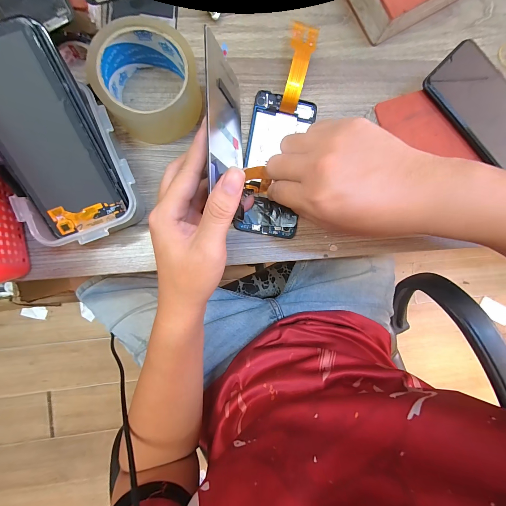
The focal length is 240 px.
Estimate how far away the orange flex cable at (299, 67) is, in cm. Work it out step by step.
Edges: (305, 24), (292, 113)
Physical size: about 10.3 cm
Size in the image = sqrt((305 - 292)^2 + (113 - 24)^2) = 90 px
Depth = focal length * physical size / size in the image = 240 * 10.3 / 90 = 27.5 cm
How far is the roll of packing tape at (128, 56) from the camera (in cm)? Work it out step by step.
Edges: (145, 15), (145, 143)
Physical size: about 13.1 cm
Size in the image = 143 - 15 = 128 px
Depth = focal length * physical size / size in the image = 240 * 13.1 / 128 = 24.6 cm
